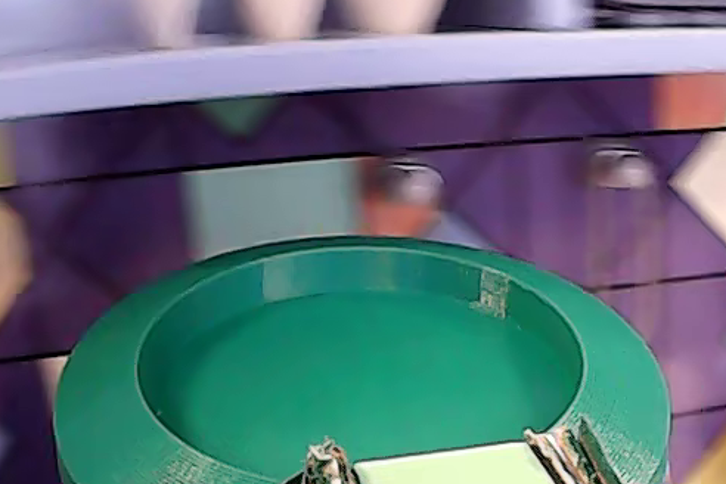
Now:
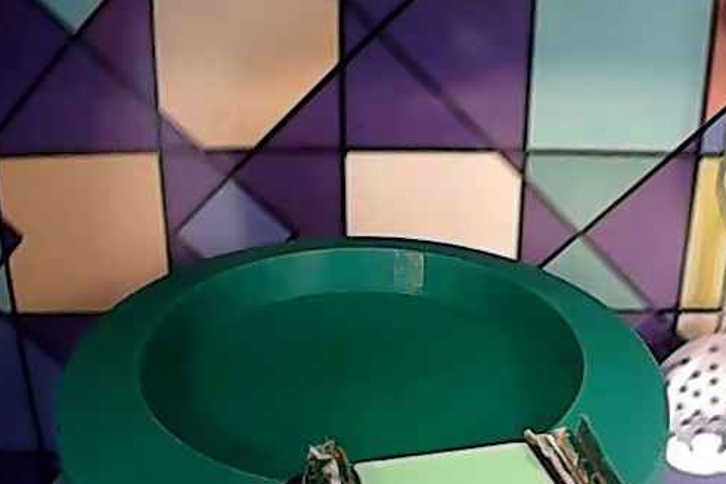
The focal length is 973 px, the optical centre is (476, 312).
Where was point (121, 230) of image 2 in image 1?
out of view
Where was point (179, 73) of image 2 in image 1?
out of view
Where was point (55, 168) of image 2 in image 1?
out of view
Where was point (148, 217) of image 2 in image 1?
out of view
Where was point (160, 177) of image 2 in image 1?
out of view
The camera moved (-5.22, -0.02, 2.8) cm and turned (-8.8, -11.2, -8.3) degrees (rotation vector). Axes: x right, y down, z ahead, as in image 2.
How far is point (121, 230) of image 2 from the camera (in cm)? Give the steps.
Match in image 1: out of view, so can't triangulate
Depth by eye ≈ 34.3 cm
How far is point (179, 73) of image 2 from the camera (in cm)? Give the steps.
Match in image 1: out of view, so can't triangulate
Depth by eye ≈ 32.2 cm
